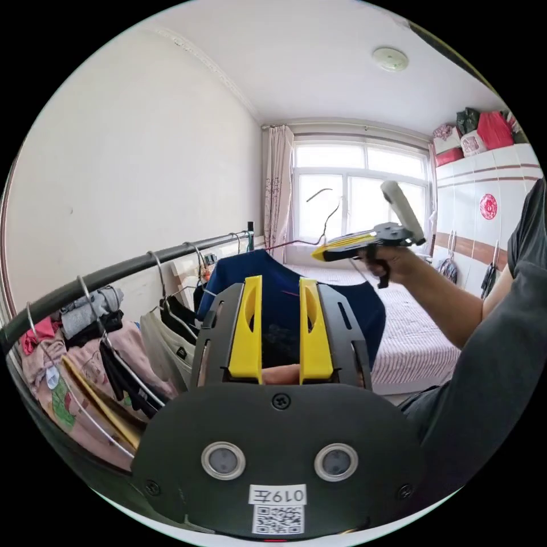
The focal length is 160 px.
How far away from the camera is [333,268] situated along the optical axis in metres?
3.092

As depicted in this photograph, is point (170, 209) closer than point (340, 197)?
Yes

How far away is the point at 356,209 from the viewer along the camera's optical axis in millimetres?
2973

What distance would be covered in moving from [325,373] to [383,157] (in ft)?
13.834

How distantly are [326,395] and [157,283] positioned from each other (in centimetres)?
142.4

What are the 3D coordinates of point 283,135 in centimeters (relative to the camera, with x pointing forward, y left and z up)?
(248.1, -16.0, 286.1)

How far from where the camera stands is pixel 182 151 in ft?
3.446

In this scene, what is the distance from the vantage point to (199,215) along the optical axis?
1519 millimetres

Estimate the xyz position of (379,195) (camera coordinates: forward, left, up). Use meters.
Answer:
(2.627, -2.120, 1.683)

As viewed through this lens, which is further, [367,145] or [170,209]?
[367,145]

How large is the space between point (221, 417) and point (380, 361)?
1499 mm

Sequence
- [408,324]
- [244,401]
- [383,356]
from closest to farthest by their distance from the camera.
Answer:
[244,401], [383,356], [408,324]

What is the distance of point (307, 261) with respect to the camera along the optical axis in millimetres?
3260

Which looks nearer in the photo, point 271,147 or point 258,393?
point 258,393

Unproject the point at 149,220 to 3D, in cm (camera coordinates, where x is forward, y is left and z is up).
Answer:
(96.9, 98.3, 44.5)

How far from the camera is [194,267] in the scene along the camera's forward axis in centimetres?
140.8

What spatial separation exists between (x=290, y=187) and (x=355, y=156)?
1.647m

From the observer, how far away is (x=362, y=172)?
2658 millimetres

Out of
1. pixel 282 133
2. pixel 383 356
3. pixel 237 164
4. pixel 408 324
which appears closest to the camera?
pixel 383 356

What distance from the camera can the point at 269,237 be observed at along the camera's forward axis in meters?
3.135

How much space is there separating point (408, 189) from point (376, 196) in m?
0.868

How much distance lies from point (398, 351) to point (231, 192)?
2655 mm

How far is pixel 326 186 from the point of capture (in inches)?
116.26
